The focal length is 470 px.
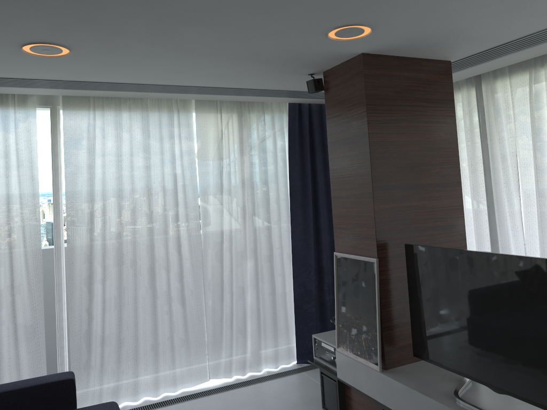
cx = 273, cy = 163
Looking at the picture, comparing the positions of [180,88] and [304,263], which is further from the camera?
[304,263]

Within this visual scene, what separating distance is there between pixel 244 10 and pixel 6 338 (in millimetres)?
3126

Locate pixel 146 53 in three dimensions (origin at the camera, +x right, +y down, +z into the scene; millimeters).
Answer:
(-769, -662, 2858)

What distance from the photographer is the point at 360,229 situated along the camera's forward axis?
3.19 m

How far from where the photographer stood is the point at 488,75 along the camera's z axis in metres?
4.00

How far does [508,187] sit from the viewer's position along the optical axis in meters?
3.86

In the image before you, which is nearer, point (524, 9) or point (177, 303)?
point (524, 9)

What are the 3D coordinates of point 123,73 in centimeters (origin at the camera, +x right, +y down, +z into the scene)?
(-104, -62, 328)

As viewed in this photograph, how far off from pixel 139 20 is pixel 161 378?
3.06 m

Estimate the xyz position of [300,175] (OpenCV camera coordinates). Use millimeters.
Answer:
(272, 126, 4761)

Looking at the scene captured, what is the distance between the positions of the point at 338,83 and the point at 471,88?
5.05 ft

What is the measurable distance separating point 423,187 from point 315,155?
67.1 inches

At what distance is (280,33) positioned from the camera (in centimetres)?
265

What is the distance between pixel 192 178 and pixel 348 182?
1585 mm

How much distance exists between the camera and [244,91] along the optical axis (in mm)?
4020

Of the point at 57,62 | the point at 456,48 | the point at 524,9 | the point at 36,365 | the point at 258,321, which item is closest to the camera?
the point at 524,9

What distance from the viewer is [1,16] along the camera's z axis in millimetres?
2176

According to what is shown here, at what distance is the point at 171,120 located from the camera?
165 inches

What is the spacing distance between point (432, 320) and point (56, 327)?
2916mm

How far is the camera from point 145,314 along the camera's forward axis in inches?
159

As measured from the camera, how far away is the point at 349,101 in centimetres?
327

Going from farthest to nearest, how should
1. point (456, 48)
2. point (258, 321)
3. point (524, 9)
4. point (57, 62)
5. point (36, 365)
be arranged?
point (258, 321) > point (36, 365) > point (456, 48) > point (57, 62) > point (524, 9)

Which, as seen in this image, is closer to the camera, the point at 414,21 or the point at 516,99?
the point at 414,21
